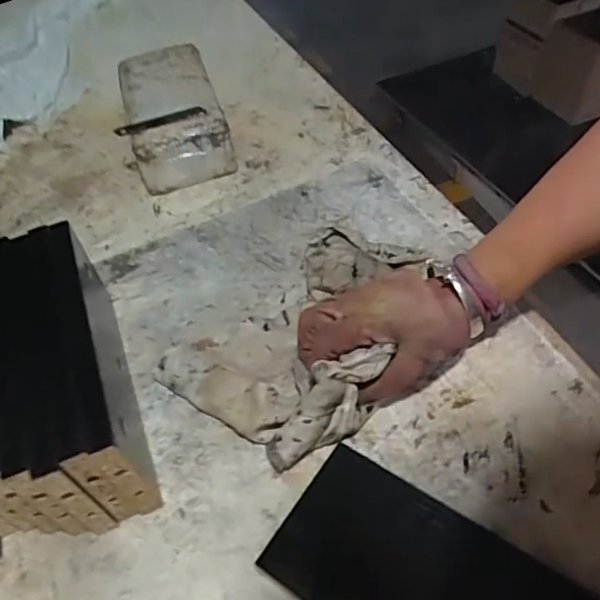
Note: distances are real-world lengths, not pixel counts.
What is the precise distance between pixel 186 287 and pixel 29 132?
414mm

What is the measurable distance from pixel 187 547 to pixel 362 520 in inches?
4.51

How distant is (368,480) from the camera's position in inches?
14.19

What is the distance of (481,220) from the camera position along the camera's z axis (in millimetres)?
1744

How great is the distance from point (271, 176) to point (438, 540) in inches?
16.90

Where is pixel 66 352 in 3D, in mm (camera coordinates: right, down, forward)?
(-203, 46, 486)

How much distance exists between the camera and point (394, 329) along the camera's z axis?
0.39 meters

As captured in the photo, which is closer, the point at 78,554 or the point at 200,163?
the point at 78,554

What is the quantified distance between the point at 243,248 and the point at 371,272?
135 millimetres

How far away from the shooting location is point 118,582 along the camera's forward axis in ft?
1.15

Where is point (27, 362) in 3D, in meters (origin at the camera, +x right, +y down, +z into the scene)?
(-0.236, 0.054, 0.485)

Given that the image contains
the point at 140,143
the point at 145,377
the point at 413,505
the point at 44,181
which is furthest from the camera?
the point at 44,181

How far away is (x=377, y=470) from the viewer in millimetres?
364

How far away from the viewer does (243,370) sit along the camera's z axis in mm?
438

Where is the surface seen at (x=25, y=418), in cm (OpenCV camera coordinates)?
(-24.4, 10.6, 49.8)

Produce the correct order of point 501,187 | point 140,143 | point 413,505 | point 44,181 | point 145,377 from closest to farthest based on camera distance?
1. point 413,505
2. point 145,377
3. point 140,143
4. point 44,181
5. point 501,187

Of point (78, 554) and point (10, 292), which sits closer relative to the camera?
point (78, 554)

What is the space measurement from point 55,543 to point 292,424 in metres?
0.17

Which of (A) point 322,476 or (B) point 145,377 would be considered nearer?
(A) point 322,476

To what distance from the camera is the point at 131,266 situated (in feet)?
1.77

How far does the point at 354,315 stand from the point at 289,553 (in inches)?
6.22

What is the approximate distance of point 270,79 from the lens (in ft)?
2.59

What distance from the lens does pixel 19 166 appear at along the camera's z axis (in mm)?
700
